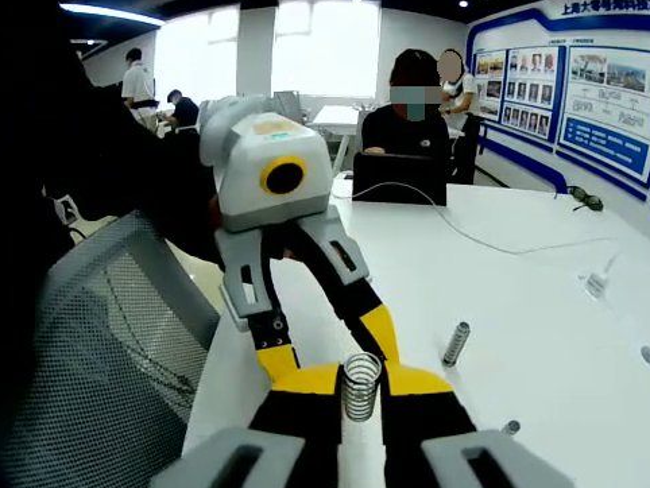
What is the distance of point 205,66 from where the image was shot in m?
3.784

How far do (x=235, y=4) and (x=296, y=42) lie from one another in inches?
53.75

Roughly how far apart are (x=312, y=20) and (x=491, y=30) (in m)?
2.744

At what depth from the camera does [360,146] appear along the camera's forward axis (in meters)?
1.112

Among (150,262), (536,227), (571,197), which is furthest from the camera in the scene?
(571,197)

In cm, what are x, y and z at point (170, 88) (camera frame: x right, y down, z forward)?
(-280.7, -262.8, 389.0)

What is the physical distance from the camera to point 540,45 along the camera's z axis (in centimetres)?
179.9

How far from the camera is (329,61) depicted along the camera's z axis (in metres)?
3.796

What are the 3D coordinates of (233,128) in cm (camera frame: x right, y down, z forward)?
(-5.6, -6.8, 15.5)

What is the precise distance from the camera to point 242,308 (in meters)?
0.158

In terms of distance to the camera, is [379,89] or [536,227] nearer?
[536,227]

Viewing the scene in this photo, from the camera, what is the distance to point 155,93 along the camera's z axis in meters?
3.905

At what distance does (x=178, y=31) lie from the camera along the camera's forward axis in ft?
11.206

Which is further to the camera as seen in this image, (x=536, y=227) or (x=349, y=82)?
(x=349, y=82)

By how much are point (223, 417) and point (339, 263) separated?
0.605 feet

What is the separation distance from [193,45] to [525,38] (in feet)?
16.215

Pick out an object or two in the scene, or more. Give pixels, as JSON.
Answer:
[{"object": "spring", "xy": [359, 387]}]

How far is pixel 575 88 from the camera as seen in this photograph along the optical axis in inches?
59.25
